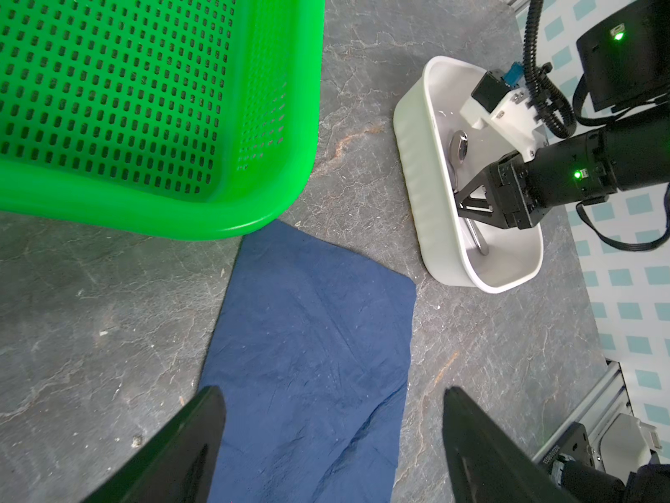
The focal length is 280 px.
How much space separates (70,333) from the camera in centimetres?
17.2

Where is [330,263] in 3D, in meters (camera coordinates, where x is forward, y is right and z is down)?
(0.267, -0.004, 0.010)

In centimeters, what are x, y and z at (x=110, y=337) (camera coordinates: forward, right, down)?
(18.2, -14.6, 5.2)

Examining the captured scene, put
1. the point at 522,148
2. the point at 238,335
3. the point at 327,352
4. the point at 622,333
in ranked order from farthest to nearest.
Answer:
the point at 622,333 > the point at 522,148 > the point at 327,352 > the point at 238,335

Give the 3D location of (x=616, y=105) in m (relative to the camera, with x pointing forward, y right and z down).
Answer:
(0.216, 0.217, -0.106)

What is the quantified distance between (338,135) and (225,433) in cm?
26.9

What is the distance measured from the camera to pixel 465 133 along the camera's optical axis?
403mm

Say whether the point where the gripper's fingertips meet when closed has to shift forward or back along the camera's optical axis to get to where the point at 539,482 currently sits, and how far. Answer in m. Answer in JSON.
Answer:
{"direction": "back", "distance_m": 0.035}

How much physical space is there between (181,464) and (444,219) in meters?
0.271

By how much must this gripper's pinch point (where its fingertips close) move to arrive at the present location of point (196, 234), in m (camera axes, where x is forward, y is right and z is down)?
(0.032, -0.061, -0.056)

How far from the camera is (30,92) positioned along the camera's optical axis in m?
0.171

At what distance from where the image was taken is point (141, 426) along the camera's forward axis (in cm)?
18.4

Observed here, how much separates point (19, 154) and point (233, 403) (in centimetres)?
20.4

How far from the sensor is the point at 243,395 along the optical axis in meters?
0.213

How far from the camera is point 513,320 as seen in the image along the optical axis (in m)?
0.411

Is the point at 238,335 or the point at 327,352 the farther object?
the point at 327,352

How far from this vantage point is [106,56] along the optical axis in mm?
194

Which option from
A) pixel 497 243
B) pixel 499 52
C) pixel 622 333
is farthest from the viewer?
pixel 622 333

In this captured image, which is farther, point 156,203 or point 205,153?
point 205,153

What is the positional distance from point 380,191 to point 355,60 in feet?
0.491

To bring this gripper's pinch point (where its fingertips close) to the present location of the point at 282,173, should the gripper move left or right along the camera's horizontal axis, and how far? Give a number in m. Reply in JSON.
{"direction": "left", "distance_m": 0.027}

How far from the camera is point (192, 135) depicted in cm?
21.7

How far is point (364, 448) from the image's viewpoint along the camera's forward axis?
25.6cm

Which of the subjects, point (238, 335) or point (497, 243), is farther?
point (497, 243)

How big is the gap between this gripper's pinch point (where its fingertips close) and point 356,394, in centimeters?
18.2

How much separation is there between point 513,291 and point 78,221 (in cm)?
48.6

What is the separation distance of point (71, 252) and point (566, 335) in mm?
650
